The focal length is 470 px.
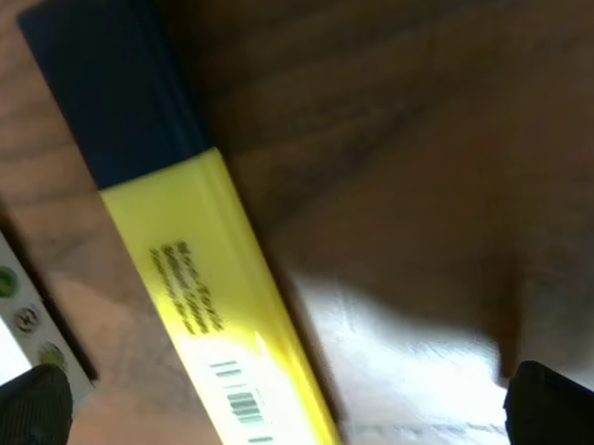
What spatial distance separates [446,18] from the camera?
0.266 feet

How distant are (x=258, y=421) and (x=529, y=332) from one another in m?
0.059

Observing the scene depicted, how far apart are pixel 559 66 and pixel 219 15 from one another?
0.061m

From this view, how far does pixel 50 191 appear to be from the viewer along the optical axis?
109 millimetres

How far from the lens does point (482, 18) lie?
80mm

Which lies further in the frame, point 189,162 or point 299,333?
point 299,333

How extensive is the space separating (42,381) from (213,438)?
55 mm

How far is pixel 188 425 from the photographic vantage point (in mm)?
124

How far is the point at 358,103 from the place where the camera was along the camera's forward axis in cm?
8.9

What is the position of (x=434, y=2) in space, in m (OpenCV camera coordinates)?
(0.023, -0.037, 0.081)

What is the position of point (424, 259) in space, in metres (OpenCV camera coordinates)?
(0.026, 0.007, 0.096)

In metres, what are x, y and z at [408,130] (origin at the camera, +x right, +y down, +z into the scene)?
(0.021, -0.017, 0.088)

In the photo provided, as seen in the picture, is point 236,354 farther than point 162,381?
No

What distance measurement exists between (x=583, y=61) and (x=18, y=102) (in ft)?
0.367

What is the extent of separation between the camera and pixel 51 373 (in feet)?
0.287

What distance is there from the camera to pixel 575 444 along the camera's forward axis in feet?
0.239

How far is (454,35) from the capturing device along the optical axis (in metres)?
0.082

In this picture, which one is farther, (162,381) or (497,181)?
(162,381)

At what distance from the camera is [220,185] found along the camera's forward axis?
3.48 inches
